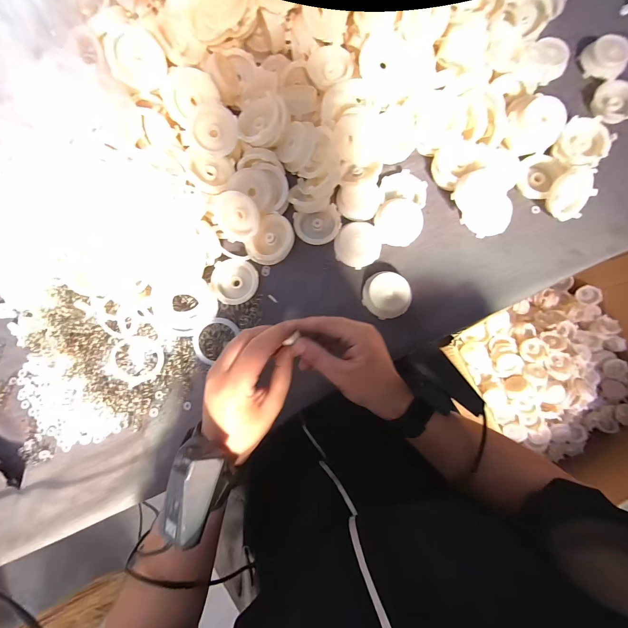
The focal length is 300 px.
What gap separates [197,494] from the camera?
0.208 meters

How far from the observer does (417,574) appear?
11.40 inches

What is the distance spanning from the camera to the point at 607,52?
0.371 metres

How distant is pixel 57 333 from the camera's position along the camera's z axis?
1.125 feet

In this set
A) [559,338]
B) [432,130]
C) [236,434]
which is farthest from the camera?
[559,338]

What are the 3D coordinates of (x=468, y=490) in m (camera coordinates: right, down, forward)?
(0.145, 0.165, 0.279)

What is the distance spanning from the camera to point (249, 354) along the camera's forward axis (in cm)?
22.7

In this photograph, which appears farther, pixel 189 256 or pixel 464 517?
pixel 189 256

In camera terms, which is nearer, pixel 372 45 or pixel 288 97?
pixel 372 45

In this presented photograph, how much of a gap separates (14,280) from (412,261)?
1.552 feet

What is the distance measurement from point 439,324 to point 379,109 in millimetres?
264

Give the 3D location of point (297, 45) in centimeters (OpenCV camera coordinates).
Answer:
(-1.9, -32.1, 35.8)

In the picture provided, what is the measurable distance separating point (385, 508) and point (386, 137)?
43.0 cm

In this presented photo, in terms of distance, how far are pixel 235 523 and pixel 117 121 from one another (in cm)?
53.0

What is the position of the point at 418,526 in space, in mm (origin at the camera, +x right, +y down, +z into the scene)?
(106, 215, 305)

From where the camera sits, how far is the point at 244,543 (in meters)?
0.413

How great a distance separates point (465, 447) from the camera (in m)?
0.276

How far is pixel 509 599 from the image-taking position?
240 mm

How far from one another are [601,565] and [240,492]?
1.318 ft

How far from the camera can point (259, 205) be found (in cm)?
33.6

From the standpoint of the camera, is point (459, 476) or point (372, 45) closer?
point (459, 476)

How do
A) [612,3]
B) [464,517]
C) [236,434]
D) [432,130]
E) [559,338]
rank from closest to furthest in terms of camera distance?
[236,434], [464,517], [432,130], [612,3], [559,338]

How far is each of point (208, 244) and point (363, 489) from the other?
13.14 inches
